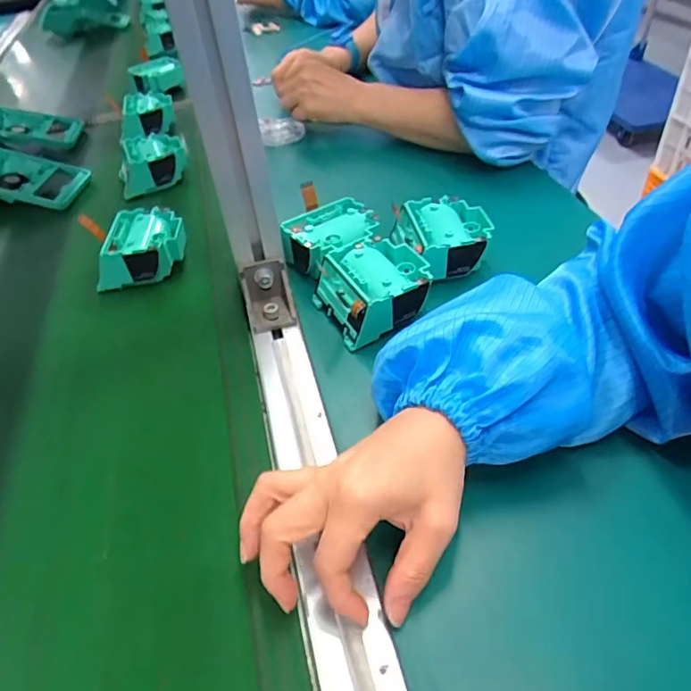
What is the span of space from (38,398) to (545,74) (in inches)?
20.39

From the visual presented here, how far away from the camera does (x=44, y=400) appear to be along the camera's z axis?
0.40 metres

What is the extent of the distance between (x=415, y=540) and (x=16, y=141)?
759mm

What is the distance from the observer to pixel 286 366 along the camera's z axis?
39.9 cm

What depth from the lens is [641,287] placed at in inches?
12.80

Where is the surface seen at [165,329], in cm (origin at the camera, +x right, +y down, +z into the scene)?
(-15.2, -1.3, 45.6)

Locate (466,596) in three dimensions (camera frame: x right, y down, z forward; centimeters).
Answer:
(6.2, 12.8, 27.5)

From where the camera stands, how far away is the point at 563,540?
0.30 m

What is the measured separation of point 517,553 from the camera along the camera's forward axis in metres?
0.29

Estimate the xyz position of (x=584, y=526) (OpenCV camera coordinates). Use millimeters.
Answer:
(134, 102, 302)

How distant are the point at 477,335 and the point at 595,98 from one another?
450 mm

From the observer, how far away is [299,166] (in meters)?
0.64

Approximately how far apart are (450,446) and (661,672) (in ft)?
0.47

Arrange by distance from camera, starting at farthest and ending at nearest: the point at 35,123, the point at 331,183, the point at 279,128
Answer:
the point at 35,123 > the point at 279,128 > the point at 331,183

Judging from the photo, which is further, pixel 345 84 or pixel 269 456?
pixel 345 84

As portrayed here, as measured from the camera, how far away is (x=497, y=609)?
0.899 ft

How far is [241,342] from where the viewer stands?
43.5 centimetres

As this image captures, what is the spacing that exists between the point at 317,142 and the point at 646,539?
564mm

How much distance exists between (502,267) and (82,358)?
39.2cm

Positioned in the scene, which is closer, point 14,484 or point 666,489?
point 666,489

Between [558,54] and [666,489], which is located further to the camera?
[558,54]

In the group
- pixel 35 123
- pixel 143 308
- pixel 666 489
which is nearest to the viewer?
pixel 666 489

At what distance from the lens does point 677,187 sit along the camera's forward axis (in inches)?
11.75
